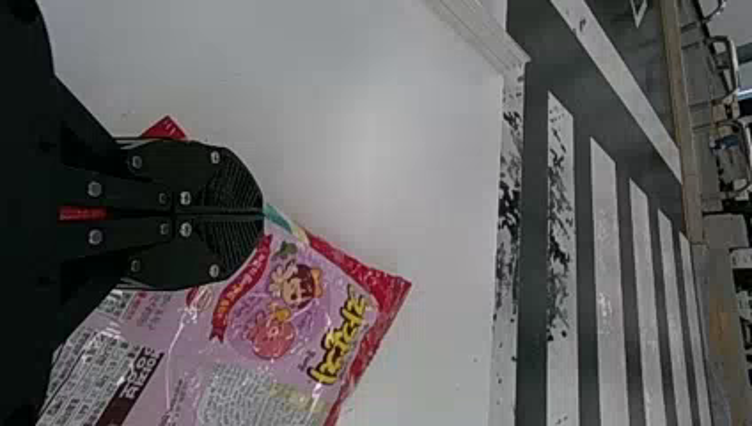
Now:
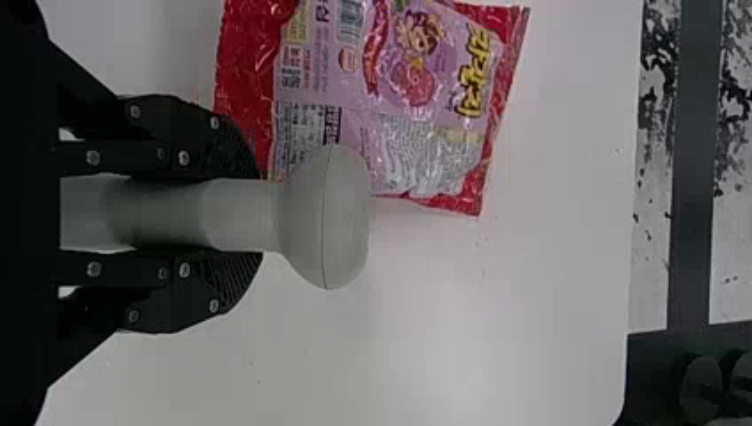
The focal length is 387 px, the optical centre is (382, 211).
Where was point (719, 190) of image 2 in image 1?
[551, 336]
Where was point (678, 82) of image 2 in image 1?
[520, 241]
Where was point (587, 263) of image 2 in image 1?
out of view
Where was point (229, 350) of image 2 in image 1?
out of view
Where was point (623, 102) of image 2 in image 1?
[482, 312]
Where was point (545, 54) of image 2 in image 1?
[417, 269]
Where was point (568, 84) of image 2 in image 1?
[435, 298]
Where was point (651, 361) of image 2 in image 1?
out of view
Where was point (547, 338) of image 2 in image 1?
out of view
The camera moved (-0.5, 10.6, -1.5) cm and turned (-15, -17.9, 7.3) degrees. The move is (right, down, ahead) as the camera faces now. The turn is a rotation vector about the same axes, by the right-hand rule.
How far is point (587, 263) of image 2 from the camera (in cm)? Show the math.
Same point in image 1: out of view, so can't triangulate
Depth by eye ≈ 42.0 cm
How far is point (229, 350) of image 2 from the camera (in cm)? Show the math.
Same point in image 1: out of view, so can't triangulate
Depth by eye ≈ 27.7 cm
